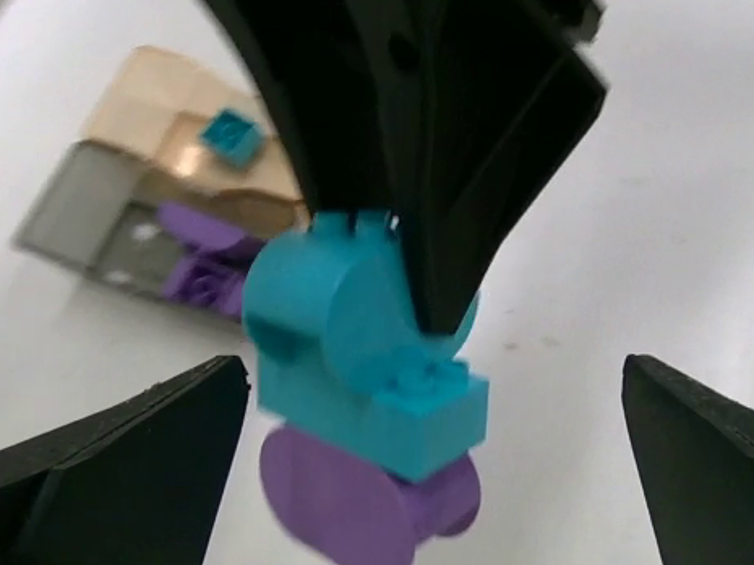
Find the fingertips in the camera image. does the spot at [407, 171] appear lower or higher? The spot at [407, 171] is higher in the camera image.
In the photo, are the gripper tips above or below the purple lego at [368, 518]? The gripper tips appear above the purple lego at [368, 518] in the photo.
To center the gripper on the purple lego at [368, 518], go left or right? Left, judging by the image.
